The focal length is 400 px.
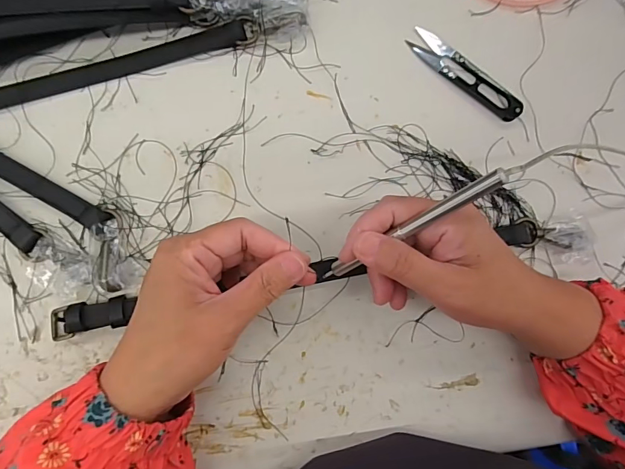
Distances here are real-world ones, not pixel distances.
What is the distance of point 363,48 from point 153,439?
0.299m

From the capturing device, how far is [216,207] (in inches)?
11.68

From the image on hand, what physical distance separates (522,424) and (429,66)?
279 mm

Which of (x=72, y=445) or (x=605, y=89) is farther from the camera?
(x=605, y=89)

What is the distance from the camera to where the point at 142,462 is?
0.693ft

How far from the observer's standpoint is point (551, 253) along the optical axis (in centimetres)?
30.9

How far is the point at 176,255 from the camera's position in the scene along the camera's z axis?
21.5cm

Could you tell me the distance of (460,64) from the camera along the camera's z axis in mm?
315

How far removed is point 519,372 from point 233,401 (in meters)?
0.211

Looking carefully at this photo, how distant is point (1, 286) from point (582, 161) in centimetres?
43.8

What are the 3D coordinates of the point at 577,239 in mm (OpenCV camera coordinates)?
(197, 3, 300)

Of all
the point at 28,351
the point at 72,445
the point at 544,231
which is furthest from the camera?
the point at 544,231

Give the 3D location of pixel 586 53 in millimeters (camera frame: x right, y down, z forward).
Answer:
(217, -143, 320)

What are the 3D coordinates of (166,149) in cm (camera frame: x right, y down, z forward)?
(-10.8, -6.3, 29.8)

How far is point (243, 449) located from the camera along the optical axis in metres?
0.279

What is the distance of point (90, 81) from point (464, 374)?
35.0cm

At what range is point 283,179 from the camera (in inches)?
11.95

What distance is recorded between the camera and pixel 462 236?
0.228 m

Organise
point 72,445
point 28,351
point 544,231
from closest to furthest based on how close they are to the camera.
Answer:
1. point 72,445
2. point 28,351
3. point 544,231

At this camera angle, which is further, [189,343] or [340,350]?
[340,350]

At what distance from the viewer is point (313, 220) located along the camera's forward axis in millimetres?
303

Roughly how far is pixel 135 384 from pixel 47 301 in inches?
4.95
